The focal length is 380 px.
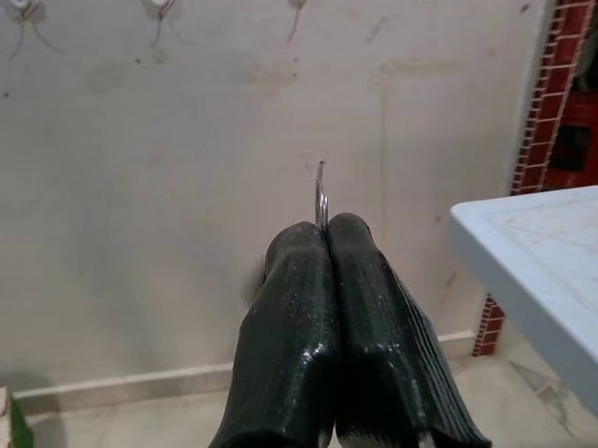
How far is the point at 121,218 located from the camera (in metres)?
0.812

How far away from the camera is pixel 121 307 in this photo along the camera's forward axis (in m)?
0.879

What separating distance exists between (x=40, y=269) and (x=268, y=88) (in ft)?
2.062

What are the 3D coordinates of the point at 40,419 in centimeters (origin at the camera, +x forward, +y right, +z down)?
(97.1, -65.9, 50.9)

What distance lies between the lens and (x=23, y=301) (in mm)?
845

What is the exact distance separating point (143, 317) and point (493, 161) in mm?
890

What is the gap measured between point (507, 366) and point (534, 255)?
0.896 meters

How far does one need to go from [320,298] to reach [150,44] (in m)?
0.743

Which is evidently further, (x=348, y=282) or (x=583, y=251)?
(x=583, y=251)

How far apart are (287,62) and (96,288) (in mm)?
644

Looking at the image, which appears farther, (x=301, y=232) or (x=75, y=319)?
(x=75, y=319)

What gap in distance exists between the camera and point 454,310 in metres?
1.025

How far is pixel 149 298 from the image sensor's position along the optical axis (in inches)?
34.62

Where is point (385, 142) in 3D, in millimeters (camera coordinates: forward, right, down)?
(808, 184, -166)

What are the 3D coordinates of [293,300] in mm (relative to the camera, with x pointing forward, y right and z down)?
(62, -1, 13)

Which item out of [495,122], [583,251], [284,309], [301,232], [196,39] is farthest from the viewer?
[495,122]

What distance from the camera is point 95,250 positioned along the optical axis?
82.7cm

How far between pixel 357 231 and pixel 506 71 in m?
0.877

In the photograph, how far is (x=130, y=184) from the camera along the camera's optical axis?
794mm

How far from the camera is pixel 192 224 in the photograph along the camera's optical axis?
2.723ft

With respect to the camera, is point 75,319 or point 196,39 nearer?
point 196,39

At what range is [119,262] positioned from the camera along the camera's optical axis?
84.1cm

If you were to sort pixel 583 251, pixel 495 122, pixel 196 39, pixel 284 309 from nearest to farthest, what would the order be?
pixel 284 309, pixel 583 251, pixel 196 39, pixel 495 122
